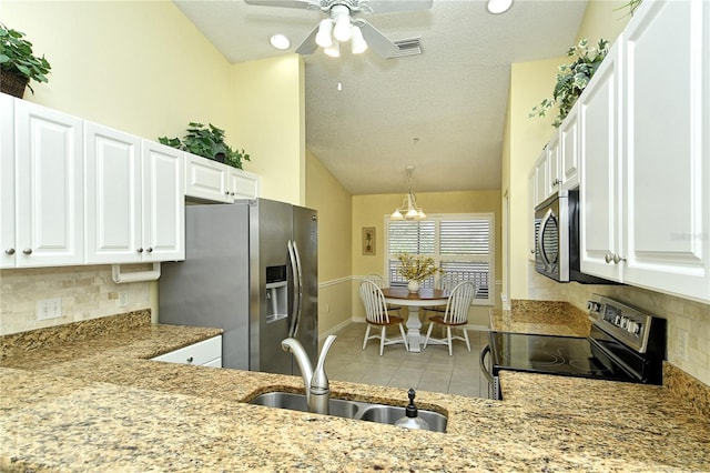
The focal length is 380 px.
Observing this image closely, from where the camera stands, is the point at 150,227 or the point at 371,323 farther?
the point at 371,323

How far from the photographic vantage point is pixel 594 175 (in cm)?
133

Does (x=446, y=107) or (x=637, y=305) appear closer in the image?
(x=637, y=305)

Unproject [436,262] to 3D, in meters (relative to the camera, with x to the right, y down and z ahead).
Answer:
(1.43, 0.46, 6.72)

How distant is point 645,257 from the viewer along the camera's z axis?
958mm

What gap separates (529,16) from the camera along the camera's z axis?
2703mm

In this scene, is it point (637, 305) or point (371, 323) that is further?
point (371, 323)

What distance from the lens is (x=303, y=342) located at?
2922 mm

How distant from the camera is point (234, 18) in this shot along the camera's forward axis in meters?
2.99

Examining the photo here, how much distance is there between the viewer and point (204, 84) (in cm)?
322

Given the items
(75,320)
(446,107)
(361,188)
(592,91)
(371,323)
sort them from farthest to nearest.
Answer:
(361,188), (371,323), (446,107), (75,320), (592,91)

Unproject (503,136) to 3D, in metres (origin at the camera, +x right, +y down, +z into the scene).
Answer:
(1.73, -1.17, 4.49)

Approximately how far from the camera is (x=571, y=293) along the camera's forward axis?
2818mm

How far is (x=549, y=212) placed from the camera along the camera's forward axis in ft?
5.81

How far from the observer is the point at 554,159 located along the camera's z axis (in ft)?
6.70

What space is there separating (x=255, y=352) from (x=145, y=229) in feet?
3.26

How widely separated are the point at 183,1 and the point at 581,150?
2931 mm

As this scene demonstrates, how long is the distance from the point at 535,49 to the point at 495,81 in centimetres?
54

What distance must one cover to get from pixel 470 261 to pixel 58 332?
18.9 ft

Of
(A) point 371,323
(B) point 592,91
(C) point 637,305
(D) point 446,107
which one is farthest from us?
(A) point 371,323

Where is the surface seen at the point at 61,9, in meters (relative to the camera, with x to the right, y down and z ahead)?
(-1.62, -1.25, 2.12)

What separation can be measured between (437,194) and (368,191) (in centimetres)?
121

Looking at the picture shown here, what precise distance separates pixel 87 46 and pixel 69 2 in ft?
0.72
